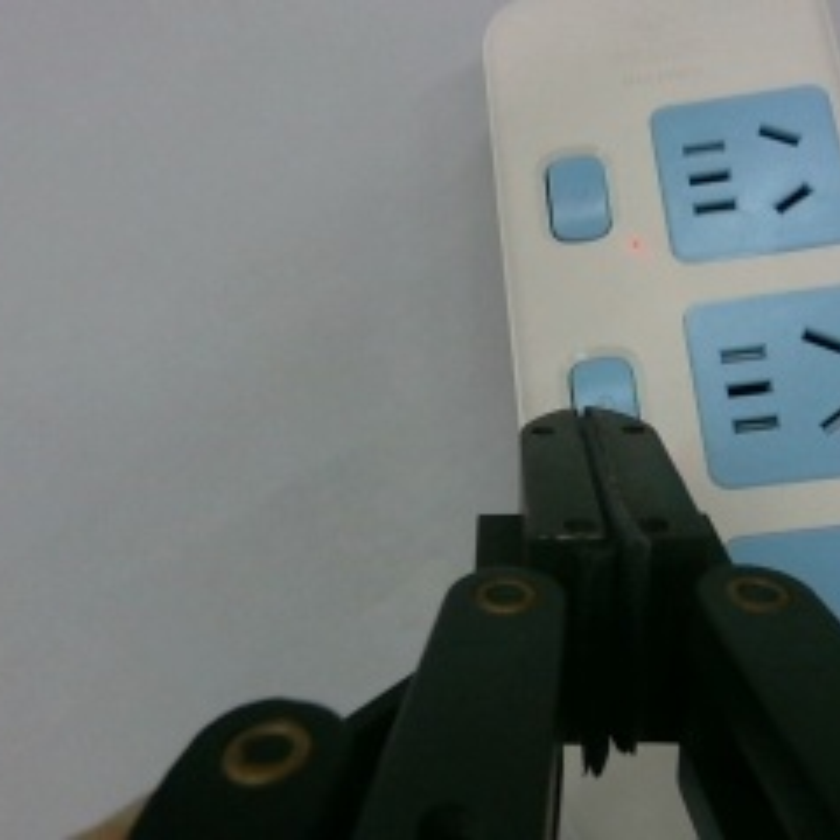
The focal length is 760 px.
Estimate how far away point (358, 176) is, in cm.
18.9
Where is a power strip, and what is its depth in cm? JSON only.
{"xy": [708, 316], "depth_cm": 13.9}
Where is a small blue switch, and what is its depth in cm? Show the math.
Position in the image: (579, 218)
Edge pixels: (547, 201), (606, 195)
Size in the image = sqrt((606 - 547)**2 + (201 - 195)**2) = 59 px
True size ~ 1.2 cm
Distance from the camera = focal length * true size / size in the image = 760 * 1.2 / 59 = 15.5 cm
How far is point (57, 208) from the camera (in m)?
0.196
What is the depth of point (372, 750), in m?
0.062
